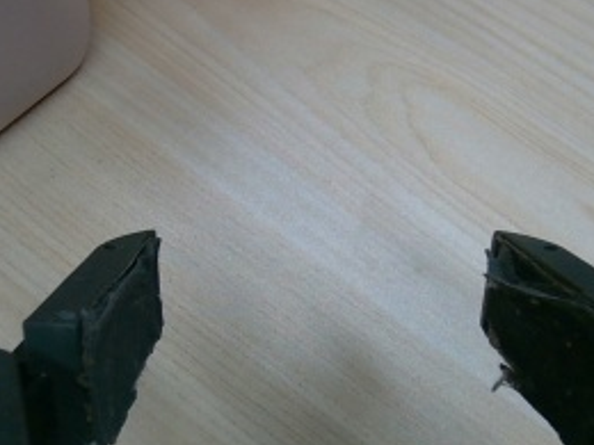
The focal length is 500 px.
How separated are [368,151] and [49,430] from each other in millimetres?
118

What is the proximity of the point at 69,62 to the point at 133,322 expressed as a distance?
0.096 m

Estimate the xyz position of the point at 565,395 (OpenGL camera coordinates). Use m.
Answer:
(0.040, -0.026, -0.075)

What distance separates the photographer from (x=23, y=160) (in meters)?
0.136

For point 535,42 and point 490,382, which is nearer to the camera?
point 490,382

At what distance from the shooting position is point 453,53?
0.580 ft

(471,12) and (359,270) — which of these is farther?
(471,12)

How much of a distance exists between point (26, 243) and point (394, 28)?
138mm

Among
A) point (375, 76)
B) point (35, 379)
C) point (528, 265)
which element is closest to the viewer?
point (35, 379)

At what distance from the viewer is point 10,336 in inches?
4.71

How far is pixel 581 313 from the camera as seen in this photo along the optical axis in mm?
72

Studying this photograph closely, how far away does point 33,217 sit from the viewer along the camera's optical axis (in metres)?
0.131

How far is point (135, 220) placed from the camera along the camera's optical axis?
136 millimetres

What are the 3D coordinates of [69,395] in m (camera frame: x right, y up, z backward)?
(-0.031, -0.023, -0.065)

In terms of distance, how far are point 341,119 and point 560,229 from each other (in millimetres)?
77

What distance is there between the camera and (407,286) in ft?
0.467

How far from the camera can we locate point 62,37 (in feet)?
0.439

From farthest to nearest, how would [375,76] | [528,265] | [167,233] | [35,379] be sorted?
[375,76] → [167,233] → [528,265] → [35,379]

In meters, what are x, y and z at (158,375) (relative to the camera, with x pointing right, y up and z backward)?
(-0.035, -0.038, -0.122)

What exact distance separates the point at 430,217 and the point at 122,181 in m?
0.091

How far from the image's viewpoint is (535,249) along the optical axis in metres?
0.088

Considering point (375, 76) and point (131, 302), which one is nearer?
point (131, 302)

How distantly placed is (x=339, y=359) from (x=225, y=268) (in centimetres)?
3.9
